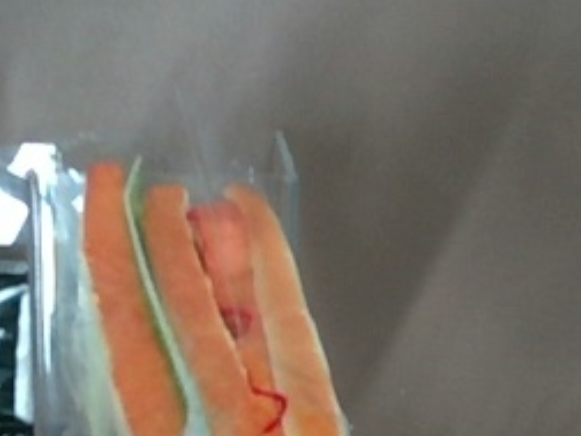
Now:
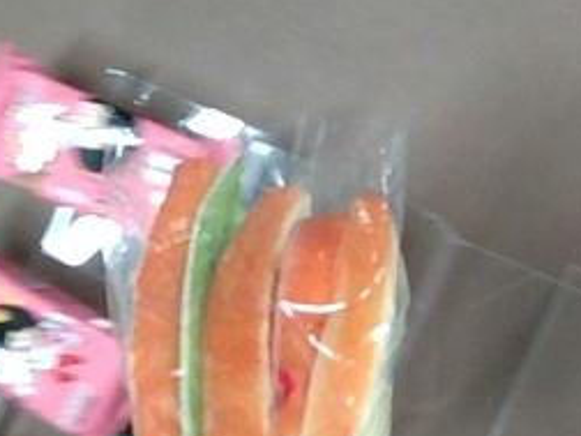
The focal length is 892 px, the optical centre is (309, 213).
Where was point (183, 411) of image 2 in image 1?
moved
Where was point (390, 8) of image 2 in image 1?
out of view
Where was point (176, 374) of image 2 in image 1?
moved
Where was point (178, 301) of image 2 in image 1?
moved
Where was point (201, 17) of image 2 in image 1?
out of view
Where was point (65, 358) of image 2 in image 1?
out of view
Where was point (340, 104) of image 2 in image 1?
out of view
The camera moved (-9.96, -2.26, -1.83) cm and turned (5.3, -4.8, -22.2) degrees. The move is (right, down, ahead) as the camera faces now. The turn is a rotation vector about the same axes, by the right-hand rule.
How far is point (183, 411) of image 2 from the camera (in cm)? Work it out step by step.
Same point in image 1: it moved, so can't triangulate
Depth by eye: about 12.8 cm
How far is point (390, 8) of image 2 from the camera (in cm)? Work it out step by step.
Same point in image 1: out of view, so can't triangulate
Depth by eye: about 42.6 cm
